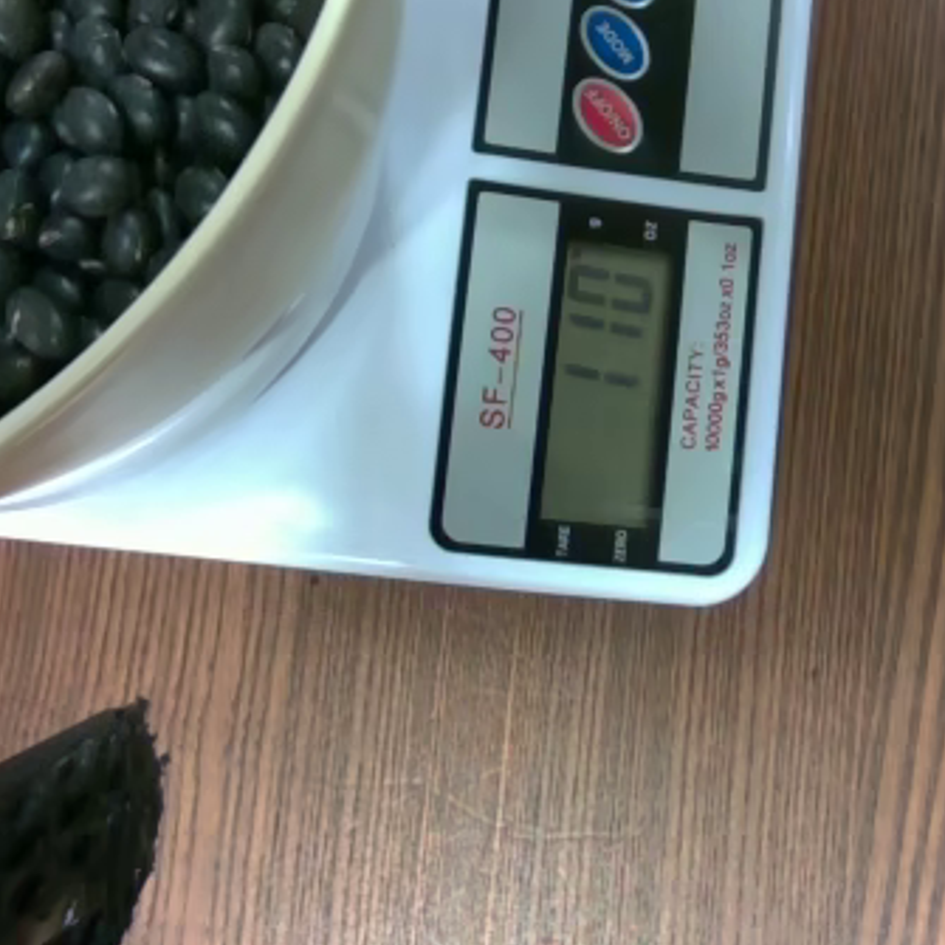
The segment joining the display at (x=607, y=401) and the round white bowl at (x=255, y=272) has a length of 8.0 centimeters.
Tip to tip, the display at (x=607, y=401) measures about 5.1 centimeters.
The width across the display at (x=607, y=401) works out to 2.0 centimeters.
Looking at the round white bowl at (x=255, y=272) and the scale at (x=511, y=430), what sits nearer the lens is the round white bowl.
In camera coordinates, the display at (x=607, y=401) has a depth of 16.7 centimeters.
